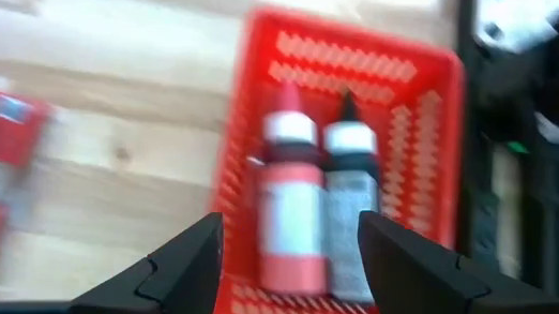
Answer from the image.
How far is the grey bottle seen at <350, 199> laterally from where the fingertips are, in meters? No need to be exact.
0.03 m right.
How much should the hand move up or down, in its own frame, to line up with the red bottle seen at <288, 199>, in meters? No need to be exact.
0.02 m down.
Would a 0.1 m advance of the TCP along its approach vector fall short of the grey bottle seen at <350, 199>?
No.
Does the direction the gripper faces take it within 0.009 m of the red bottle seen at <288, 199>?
No.
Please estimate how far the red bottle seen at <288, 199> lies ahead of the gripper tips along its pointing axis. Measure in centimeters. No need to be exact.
7 cm.
